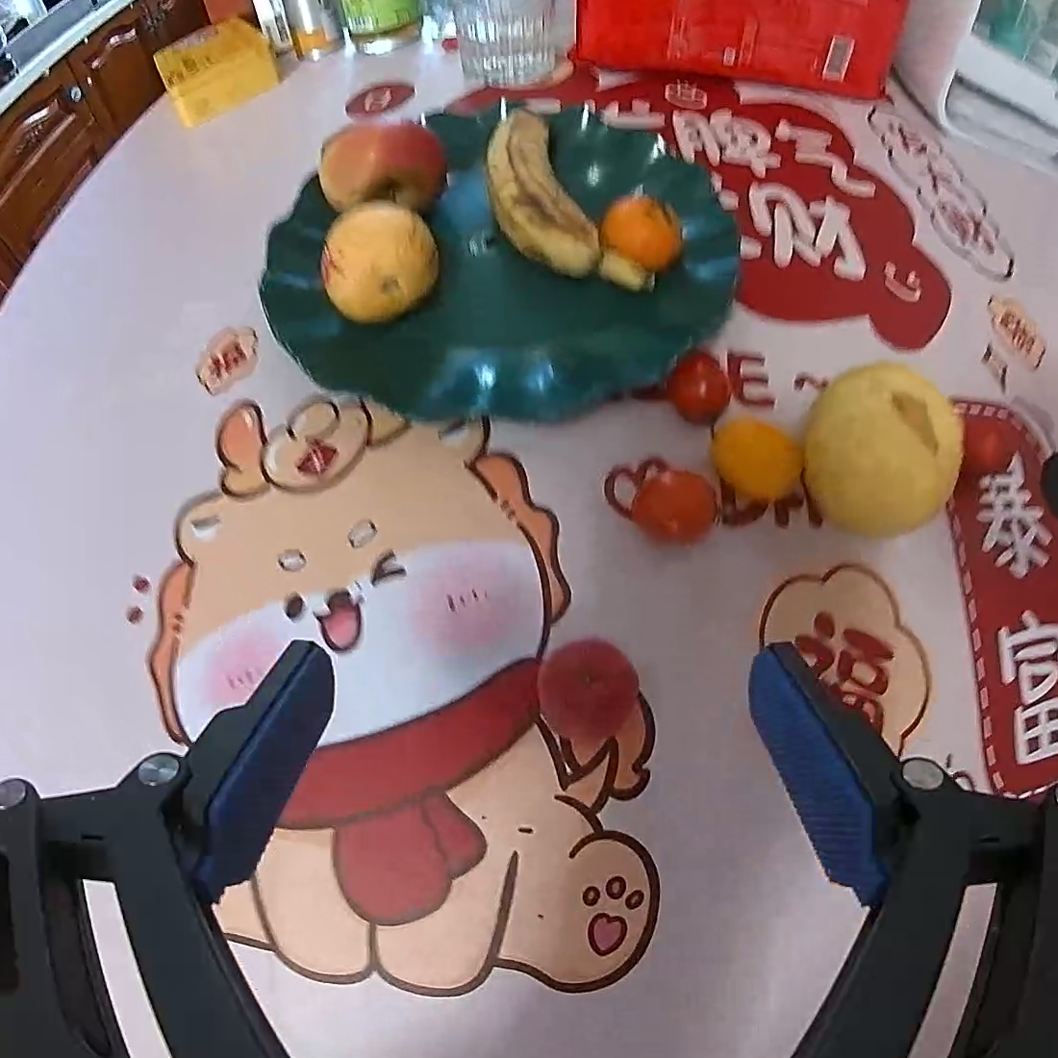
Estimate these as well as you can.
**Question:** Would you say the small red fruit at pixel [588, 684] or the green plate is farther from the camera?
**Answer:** The green plate

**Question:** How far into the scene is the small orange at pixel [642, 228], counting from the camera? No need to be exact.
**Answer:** About 0.25m

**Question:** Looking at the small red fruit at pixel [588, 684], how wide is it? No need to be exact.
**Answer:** About 0.03m

